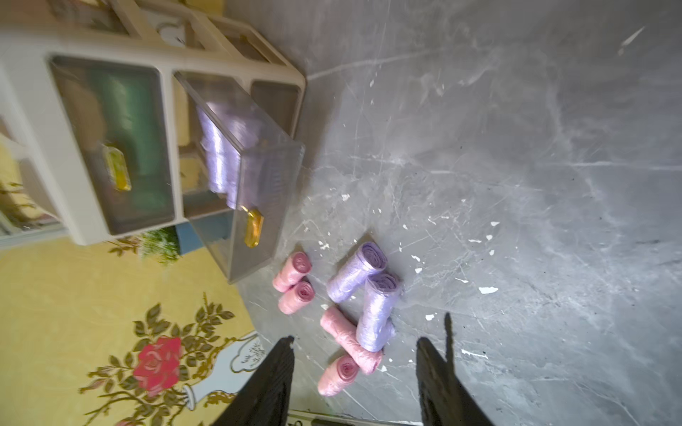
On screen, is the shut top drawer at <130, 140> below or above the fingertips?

above

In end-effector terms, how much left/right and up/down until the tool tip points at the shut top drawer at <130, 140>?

left 0.215 metres / up 0.044 metres

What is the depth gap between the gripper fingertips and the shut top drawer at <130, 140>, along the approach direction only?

0.175 metres

